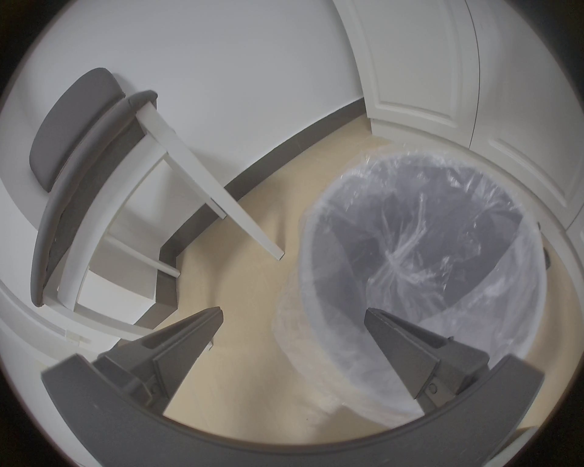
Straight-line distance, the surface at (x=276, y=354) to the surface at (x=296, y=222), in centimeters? 36.1
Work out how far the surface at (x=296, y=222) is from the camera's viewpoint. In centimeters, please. 48.2
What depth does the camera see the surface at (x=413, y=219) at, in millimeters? 174
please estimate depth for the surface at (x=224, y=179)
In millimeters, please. 607
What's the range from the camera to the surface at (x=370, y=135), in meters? 0.589
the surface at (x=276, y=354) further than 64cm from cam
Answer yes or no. No
